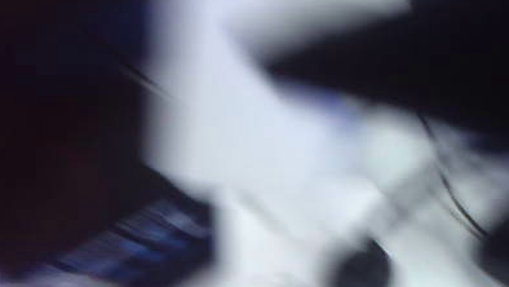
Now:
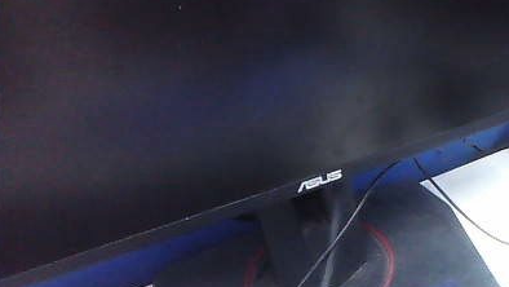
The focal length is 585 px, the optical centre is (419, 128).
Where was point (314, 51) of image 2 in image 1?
out of view
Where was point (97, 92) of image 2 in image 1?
out of view
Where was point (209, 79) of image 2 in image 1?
out of view
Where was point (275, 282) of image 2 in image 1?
out of view
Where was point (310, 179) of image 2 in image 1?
out of view
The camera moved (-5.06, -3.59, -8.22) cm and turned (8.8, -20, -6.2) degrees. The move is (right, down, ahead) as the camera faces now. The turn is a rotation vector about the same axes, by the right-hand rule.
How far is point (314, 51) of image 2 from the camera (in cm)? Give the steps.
In image 1: out of view, so can't triangulate
Estimated depth ≈ 34.8 cm
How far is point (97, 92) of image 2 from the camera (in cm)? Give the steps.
In image 1: out of view, so can't triangulate
Estimated depth ≈ 30.2 cm
